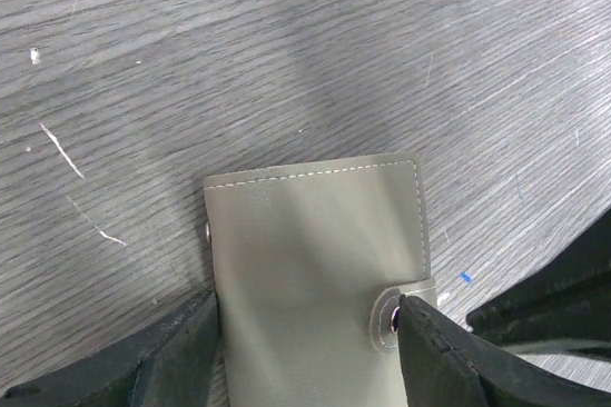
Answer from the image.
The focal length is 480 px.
From the viewpoint of this photo, the leather at pixel column 315, row 222 is 14.3 centimetres away.
The horizontal offset in the image from the tool tip to the leather at pixel column 315, row 222 is 0.3 centimetres right.
